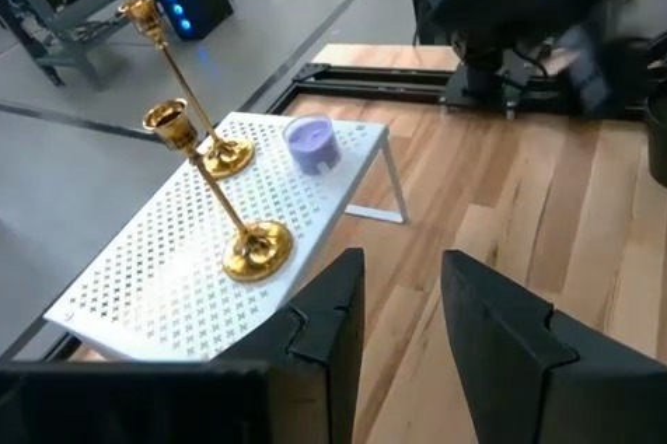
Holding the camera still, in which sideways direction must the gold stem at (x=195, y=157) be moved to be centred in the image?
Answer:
Right.
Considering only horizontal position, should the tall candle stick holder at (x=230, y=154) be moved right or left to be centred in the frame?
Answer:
Right.
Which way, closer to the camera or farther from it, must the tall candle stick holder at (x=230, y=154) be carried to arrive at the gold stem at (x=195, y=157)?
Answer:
Closer.
